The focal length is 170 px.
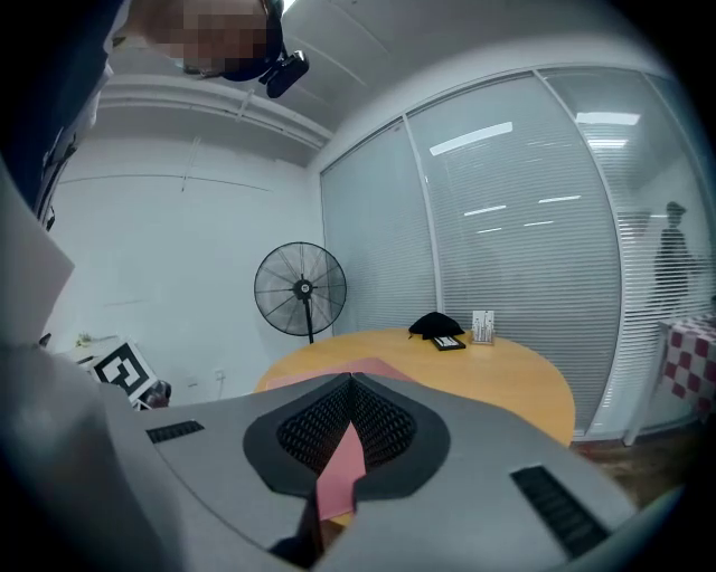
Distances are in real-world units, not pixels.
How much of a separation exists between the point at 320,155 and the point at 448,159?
56.08 inches

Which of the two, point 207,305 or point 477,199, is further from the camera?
point 207,305

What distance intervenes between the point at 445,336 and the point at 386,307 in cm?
56.7

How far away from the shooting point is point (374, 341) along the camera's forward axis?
81.7cm

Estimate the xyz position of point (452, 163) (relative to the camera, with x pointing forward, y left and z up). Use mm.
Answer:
(807, -584, 773)

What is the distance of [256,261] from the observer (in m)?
1.35

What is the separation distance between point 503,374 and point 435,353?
0.852 feet

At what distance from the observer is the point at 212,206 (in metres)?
1.08

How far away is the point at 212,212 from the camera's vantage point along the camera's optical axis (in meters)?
1.08

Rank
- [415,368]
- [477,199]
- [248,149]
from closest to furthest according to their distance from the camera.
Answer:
[415,368] < [477,199] < [248,149]

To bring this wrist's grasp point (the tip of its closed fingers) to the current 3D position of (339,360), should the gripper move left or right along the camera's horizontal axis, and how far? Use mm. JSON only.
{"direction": "left", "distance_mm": 59}

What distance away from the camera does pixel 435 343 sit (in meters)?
0.67

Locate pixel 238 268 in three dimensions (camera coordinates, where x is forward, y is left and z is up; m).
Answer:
(1.246, 0.986, 0.181)

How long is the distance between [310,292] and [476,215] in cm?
124.8

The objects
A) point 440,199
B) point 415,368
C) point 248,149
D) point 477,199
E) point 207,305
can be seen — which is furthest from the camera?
point 248,149

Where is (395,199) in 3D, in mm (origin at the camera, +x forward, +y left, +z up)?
(1107, -278, 650)

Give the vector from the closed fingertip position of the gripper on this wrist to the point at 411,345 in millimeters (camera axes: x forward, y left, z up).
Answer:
(601, -248, -193)

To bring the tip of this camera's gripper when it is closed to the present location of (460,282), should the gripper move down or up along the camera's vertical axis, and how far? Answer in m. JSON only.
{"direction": "up", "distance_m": 0.100}

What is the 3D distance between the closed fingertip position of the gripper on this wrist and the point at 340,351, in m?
0.65

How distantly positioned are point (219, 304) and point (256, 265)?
0.45 m

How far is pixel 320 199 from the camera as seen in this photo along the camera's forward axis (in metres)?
1.64

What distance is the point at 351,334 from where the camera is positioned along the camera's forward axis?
0.97 meters

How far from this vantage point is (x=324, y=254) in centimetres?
134.6

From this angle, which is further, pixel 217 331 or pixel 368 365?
pixel 217 331

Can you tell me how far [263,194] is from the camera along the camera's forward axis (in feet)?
4.57

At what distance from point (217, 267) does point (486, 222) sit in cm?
186.1

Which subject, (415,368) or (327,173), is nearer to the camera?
(415,368)
